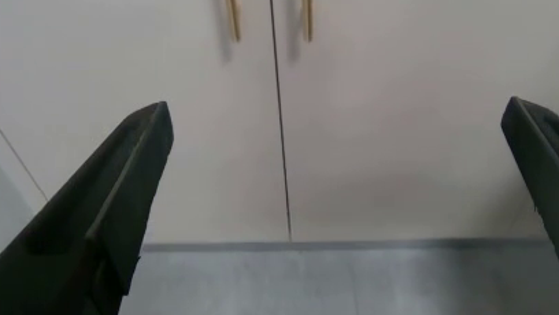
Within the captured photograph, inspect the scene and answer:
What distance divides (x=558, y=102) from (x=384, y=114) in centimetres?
23.9

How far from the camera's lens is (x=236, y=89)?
581 millimetres

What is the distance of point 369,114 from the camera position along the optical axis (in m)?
0.609

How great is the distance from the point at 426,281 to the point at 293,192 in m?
0.354

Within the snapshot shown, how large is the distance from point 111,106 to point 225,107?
5.85 inches

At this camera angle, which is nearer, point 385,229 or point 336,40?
point 336,40

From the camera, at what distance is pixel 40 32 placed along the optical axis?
1.715 feet

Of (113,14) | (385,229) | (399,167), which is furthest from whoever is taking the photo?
(385,229)

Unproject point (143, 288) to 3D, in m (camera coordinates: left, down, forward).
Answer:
(0.261, 0.251, 0.894)

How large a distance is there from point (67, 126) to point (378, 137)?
1.419 ft

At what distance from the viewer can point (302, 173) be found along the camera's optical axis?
698mm

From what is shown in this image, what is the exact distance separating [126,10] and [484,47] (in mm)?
421

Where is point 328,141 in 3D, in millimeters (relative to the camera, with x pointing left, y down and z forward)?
(-71, -24, 650)

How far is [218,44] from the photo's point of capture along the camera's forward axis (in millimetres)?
530

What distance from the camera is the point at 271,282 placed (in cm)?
88.8

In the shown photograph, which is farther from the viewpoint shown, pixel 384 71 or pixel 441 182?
pixel 441 182

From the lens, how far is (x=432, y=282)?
2.860ft

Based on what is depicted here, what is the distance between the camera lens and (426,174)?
2.296ft

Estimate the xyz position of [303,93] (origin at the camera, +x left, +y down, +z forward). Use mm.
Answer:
(-32, -84, 583)

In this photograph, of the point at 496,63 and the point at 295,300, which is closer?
the point at 496,63

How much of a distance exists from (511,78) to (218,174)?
1.437 feet

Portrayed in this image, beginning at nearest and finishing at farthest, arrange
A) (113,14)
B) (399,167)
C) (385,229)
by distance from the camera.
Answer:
(113,14) < (399,167) < (385,229)

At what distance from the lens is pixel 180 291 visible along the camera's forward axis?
0.886 metres
